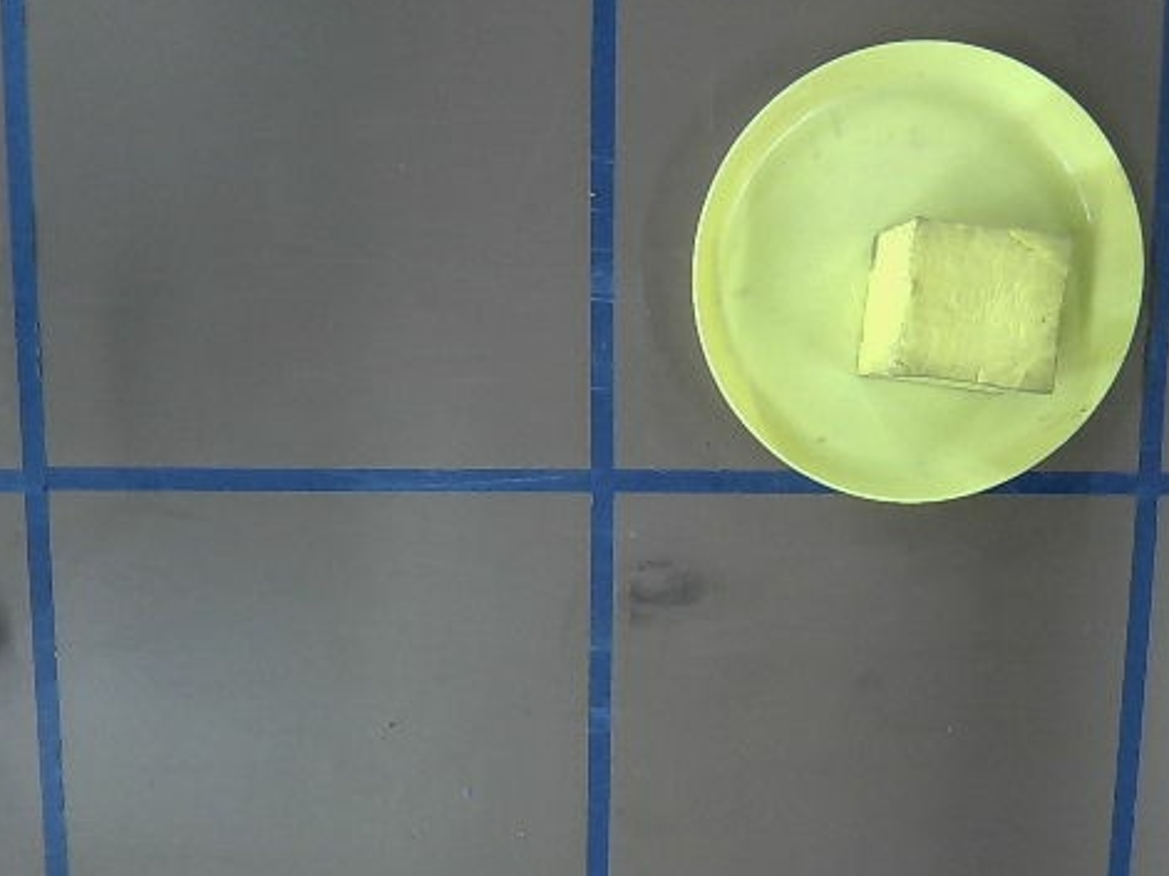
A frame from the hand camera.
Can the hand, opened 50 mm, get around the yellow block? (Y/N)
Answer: N.
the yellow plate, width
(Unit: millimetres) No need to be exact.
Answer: ~185 mm.
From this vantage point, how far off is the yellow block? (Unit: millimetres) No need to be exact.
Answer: ~428 mm.
